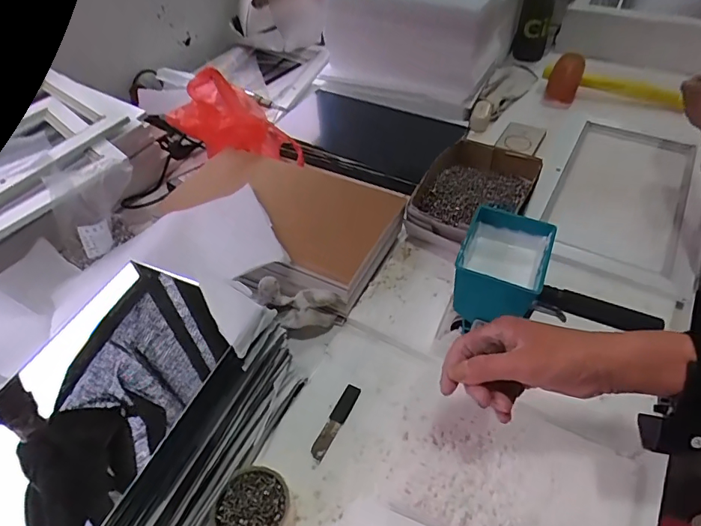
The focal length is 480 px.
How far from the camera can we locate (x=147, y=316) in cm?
155.2

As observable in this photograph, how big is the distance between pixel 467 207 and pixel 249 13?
87.7 cm

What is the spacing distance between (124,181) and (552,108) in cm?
87.0

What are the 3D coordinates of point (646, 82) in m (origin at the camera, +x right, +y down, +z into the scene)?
(0.656, -0.400, 1.060)

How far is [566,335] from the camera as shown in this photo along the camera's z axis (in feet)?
1.352

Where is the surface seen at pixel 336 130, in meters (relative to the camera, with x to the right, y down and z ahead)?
(-0.037, -0.353, 1.280)

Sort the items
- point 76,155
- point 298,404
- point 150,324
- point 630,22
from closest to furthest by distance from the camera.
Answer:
point 298,404
point 76,155
point 630,22
point 150,324

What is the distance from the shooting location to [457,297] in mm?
555

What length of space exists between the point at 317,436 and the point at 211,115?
2.171 ft

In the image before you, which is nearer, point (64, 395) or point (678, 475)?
point (678, 475)

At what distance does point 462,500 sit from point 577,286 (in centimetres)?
39.1

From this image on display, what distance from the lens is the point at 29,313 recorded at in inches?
26.63

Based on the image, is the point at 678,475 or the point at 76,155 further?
the point at 76,155

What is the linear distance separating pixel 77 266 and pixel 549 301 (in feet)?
2.291

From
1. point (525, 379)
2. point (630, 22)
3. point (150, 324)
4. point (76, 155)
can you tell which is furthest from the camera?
point (150, 324)

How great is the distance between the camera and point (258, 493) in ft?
1.722

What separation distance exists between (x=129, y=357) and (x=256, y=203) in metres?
0.885

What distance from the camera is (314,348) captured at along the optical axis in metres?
0.697

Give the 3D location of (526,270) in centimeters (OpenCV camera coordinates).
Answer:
(21.3, 1.0, 58.0)

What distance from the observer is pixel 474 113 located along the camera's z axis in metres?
1.053

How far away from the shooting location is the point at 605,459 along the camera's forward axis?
0.559m

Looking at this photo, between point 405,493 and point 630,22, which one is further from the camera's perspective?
point 630,22

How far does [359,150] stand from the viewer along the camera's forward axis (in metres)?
1.315
